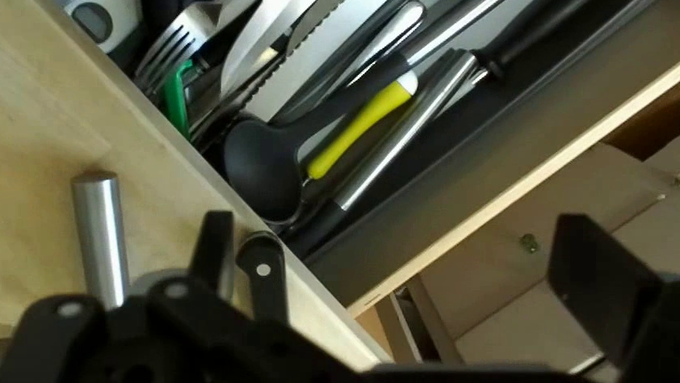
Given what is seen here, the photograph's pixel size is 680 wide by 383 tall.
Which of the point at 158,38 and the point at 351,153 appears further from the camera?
the point at 351,153

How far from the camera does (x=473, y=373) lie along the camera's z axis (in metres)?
0.10

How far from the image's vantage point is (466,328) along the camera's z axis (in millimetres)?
1138

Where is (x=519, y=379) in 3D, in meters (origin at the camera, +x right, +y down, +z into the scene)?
(0.028, 0.030, 0.099)

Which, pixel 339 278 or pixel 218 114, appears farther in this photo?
pixel 339 278

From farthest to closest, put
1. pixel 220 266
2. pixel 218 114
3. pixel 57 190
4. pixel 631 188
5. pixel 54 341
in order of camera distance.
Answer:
pixel 631 188, pixel 218 114, pixel 57 190, pixel 220 266, pixel 54 341

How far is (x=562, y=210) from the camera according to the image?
1210mm

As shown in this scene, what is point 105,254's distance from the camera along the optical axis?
11.32 inches

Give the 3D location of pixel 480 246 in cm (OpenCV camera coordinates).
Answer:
(28.9, 11.5, 128.0)

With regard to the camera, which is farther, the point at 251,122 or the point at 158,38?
the point at 251,122

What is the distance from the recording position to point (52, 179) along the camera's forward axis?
0.936 feet

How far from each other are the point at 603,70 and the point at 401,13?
0.533 ft

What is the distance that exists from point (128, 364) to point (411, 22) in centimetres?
40.0

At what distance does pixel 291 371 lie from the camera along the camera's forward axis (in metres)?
0.09

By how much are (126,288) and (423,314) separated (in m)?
1.01

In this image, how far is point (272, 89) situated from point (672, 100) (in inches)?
44.09

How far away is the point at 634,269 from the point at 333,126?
1.188ft

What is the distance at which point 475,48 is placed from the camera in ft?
1.58

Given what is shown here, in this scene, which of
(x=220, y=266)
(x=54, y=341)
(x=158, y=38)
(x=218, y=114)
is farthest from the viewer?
(x=218, y=114)

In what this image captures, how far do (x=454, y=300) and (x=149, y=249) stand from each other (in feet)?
3.22

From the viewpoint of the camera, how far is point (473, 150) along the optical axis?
0.48 metres

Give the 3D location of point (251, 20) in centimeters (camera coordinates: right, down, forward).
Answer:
(-6.6, -12.7, 43.2)

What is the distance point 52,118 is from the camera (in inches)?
10.76
